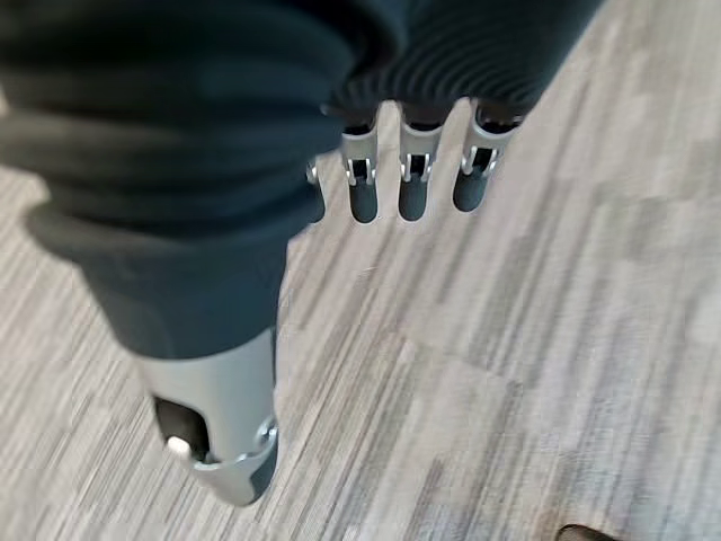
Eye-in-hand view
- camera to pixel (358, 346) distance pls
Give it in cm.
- 70.6 cm.
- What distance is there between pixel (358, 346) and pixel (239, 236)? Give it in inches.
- 26.2 in.
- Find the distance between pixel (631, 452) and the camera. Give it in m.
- 0.479 m.
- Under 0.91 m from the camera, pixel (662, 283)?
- Yes.
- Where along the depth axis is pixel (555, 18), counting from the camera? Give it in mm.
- 67 mm.
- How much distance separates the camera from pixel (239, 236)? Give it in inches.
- 2.2 in.
